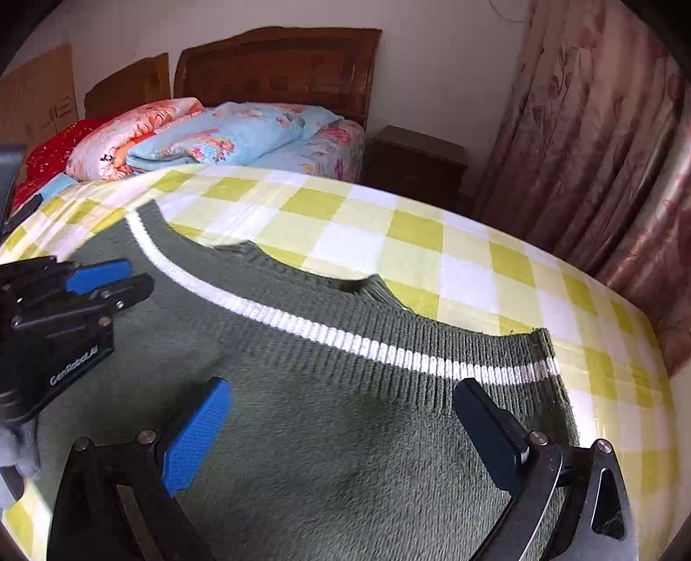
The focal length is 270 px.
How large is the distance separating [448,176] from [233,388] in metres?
1.289

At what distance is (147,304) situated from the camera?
0.153 metres

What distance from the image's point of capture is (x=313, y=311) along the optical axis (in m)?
0.159

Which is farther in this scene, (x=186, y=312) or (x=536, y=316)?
(x=536, y=316)

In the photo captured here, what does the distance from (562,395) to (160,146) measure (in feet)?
3.545

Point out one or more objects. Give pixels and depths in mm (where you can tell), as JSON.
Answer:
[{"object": "pink floral curtain", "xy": [600, 146]}, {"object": "wooden headboard", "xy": [278, 67]}, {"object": "checked sheet", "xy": [432, 265], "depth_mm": 234}]

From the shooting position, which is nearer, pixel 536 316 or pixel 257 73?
pixel 536 316

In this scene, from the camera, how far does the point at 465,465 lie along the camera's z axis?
0.332 ft

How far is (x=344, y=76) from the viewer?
1.166 m

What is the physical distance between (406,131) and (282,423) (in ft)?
5.122

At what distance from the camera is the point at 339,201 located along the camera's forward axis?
0.955ft

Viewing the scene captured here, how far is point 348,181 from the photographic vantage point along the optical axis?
1.198m

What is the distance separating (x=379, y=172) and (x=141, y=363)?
131.6cm

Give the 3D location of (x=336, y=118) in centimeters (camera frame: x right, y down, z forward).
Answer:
(-4.3, -83.4, 121.8)

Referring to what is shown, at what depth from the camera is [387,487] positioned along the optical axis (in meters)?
0.095

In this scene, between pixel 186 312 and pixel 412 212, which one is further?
pixel 412 212

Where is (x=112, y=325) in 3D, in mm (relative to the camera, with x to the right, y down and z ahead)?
(-128, 22, 106)

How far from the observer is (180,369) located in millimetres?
127
